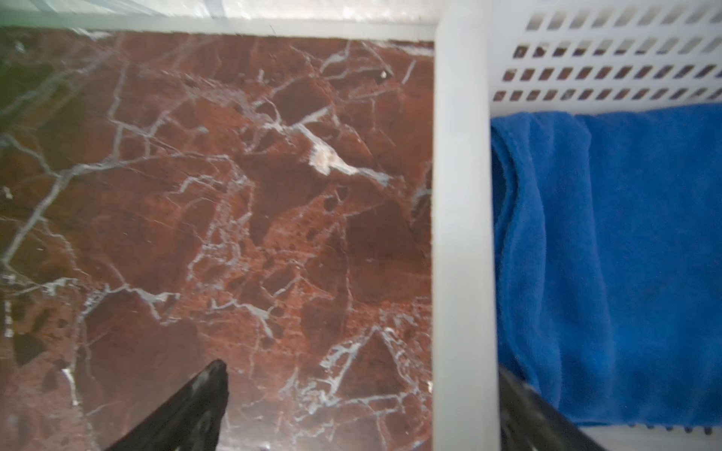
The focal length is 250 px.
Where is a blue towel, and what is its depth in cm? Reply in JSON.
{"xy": [607, 185], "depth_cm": 15.5}
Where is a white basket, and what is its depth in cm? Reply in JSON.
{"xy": [613, 55], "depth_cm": 13.7}
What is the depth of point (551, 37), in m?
0.130
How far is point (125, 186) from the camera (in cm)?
21.1
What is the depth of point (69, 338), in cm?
19.4
